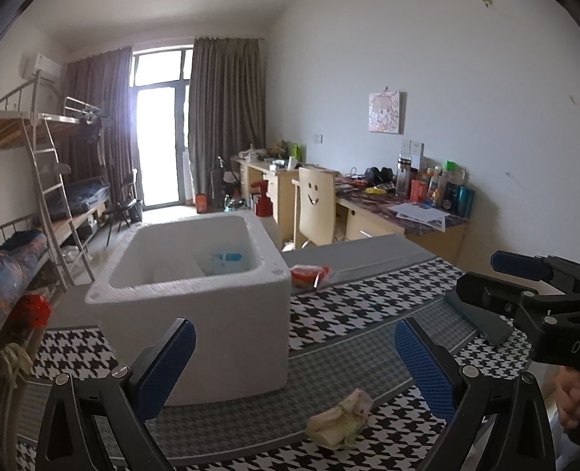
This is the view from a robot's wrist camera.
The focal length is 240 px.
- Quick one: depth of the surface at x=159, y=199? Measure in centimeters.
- Approximately 342.5 centimeters.
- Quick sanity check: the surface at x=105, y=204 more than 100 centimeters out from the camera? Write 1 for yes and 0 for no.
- 1
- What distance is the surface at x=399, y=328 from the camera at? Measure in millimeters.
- 98 millimeters or so.
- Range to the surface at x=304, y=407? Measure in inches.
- Depth: 8.6 inches.
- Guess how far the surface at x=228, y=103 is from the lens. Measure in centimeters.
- Roughly 320.5 centimeters.
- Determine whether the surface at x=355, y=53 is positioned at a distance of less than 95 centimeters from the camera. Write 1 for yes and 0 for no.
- 0
